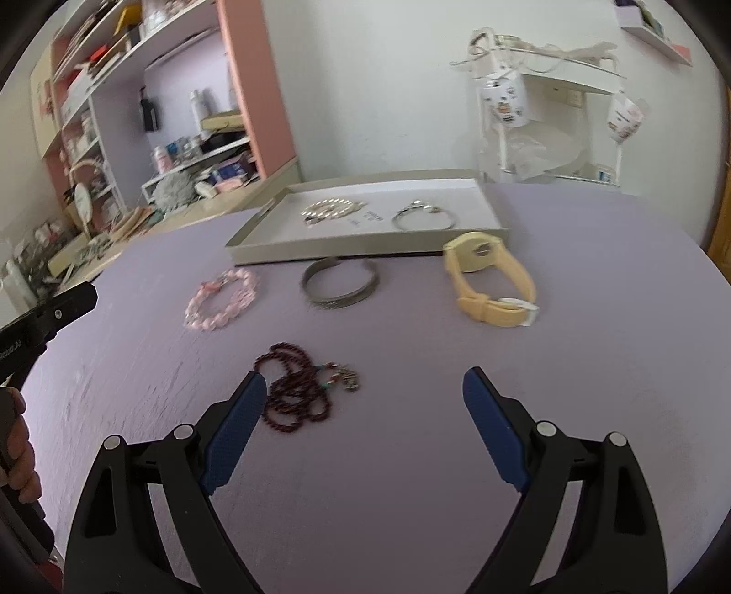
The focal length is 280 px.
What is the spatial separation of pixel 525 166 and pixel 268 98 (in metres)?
0.685

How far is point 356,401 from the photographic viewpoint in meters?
0.158

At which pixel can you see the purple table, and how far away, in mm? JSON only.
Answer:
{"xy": [594, 320], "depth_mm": 164}

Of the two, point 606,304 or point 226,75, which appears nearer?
point 606,304

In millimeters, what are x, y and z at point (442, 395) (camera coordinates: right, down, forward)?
(45, 56, 152)

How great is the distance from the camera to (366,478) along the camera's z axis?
0.402 ft

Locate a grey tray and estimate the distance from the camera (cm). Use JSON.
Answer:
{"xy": [274, 249], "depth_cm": 27.5}

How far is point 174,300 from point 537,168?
66.0cm

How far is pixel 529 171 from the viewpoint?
1.531ft

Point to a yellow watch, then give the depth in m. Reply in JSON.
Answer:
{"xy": [491, 286], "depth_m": 0.211}

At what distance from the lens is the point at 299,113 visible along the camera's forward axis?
0.731 m

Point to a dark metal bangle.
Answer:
[341, 286]

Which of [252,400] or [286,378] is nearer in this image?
[252,400]

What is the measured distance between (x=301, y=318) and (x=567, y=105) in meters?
1.017

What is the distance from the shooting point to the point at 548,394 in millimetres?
135

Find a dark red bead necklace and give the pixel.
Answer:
(297, 395)

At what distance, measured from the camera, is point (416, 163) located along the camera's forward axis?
81.4cm

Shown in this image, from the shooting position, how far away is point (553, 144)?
0.436m

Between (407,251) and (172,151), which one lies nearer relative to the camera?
(407,251)

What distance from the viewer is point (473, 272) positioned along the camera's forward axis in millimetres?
227

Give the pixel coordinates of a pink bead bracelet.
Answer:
(222, 299)

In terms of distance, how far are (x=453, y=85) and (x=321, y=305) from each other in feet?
2.627

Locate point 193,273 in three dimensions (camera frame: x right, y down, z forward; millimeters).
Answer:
(-221, -31, 315)
